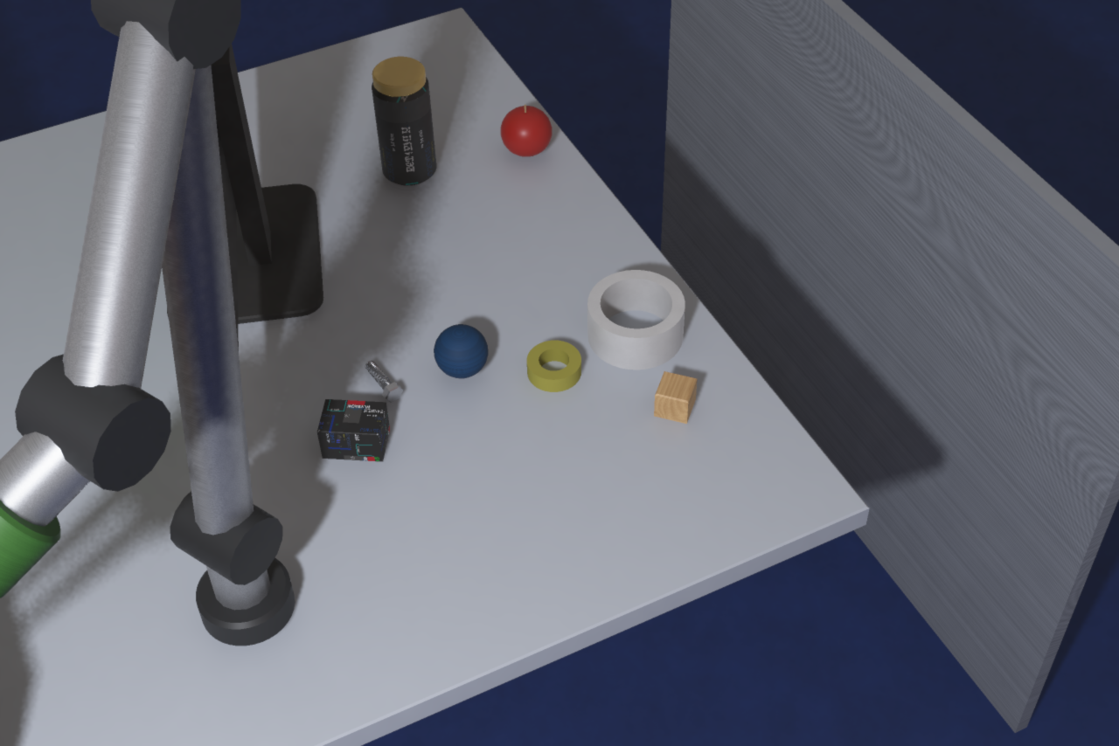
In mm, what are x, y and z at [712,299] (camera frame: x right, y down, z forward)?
(249, -120, 2489)

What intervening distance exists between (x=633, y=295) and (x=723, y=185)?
2.314 feet

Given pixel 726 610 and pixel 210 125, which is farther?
pixel 726 610

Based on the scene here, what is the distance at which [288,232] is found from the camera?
1.749m

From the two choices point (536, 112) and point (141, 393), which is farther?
point (536, 112)

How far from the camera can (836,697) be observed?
210.8 centimetres

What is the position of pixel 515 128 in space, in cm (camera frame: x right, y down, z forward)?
(-5.2, -29.0, 181.1)

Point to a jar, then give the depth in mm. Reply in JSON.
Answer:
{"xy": [404, 120], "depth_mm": 1741}

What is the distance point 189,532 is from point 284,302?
426 millimetres

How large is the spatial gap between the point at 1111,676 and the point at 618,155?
1333 mm

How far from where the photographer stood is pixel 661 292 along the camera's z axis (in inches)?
64.19

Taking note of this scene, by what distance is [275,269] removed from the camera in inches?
67.21

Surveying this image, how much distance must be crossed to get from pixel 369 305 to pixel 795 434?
1.600 ft

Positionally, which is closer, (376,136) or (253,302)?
(253,302)

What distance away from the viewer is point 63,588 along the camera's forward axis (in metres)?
1.427

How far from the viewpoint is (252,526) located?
1288 mm

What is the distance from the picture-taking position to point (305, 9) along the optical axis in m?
3.281

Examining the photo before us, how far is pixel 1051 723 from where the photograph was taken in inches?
81.69
